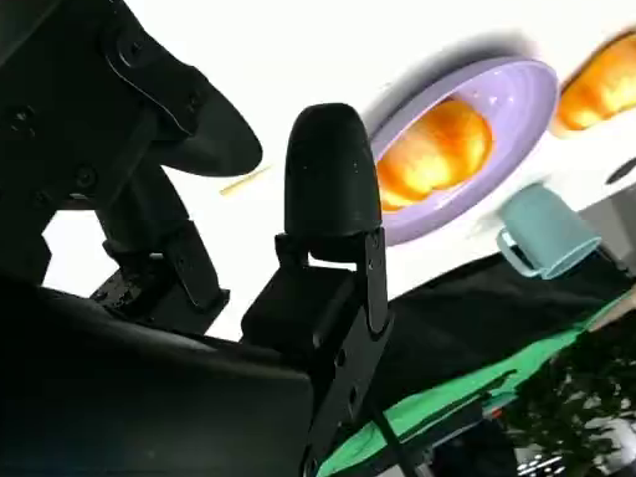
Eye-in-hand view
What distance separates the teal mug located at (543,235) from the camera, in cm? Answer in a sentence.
From the viewpoint of this photo, the teal mug located at (543,235) is 55 centimetres away.
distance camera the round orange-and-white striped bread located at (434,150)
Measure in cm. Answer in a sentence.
The distance between the lens and the round orange-and-white striped bread located at (434,150) is 33 centimetres.
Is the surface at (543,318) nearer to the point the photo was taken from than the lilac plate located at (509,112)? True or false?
false
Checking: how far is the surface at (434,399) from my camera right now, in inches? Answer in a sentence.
The surface at (434,399) appears at a camera distance of 39 inches.
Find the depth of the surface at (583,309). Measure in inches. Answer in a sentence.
Seen from the camera, the surface at (583,309) lies at a depth of 42 inches.
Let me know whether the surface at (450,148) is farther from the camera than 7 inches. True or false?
true
